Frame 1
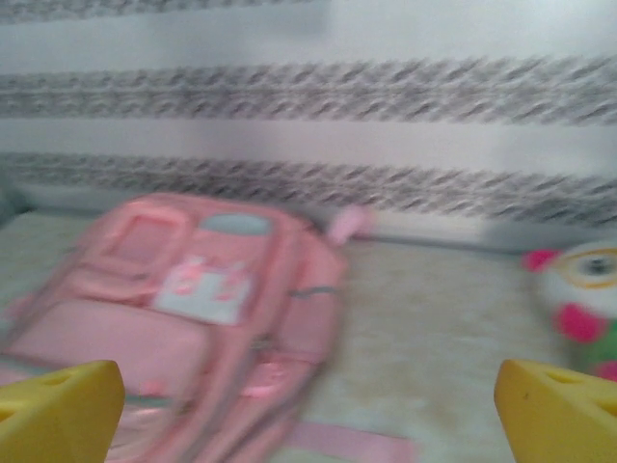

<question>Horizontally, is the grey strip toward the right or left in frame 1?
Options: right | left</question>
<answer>right</answer>
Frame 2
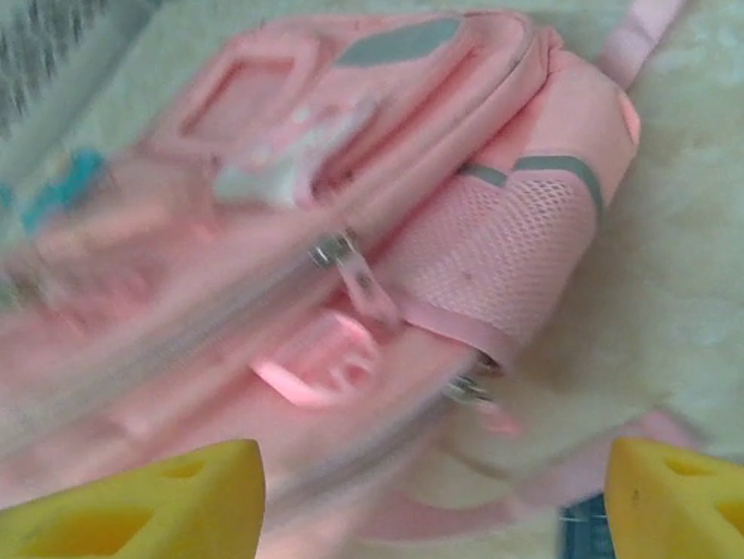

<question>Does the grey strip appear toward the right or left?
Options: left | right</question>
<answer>right</answer>
